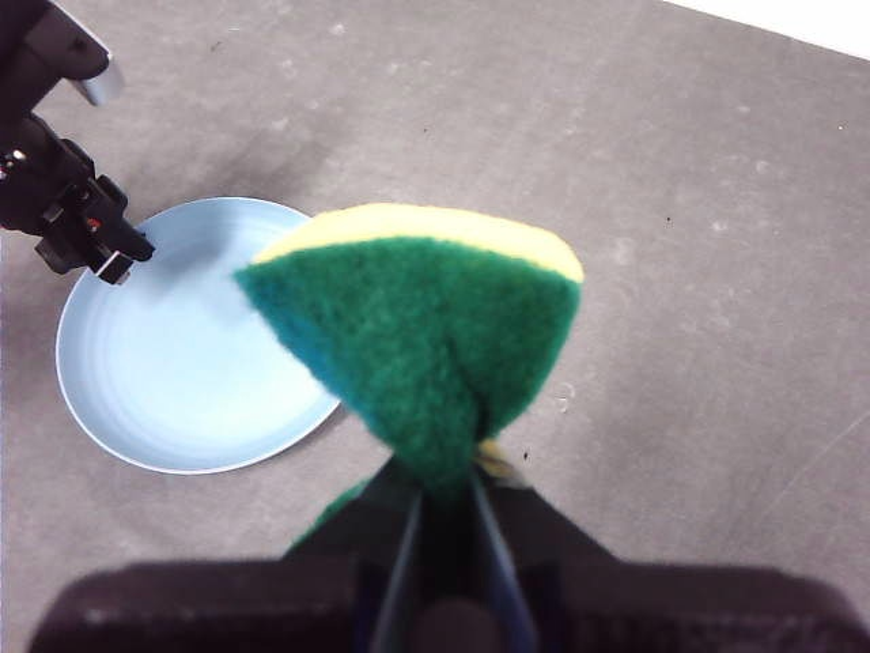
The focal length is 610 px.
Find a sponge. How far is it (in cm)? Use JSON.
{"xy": [430, 313], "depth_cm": 9.9}
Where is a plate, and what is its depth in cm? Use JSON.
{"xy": [180, 381], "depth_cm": 42.4}
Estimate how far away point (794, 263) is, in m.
0.48
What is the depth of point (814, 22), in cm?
61.1
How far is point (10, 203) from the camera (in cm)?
34.6
